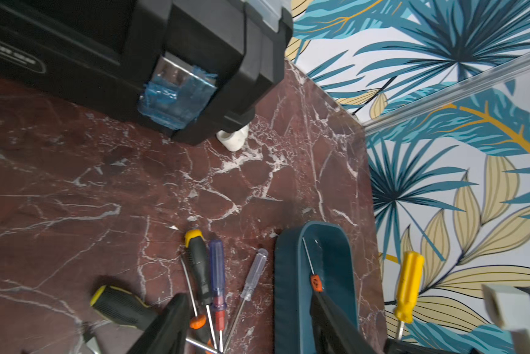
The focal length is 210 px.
Is the yellow screwdriver at pixel 410,277 to the gripper's left or to its right? Tell me briefly. Answer: Right, judging by the image.
Advance the TCP 19 cm along its approach direction: would it remain short of the yellow screwdriver at pixel 410,277? Answer: no
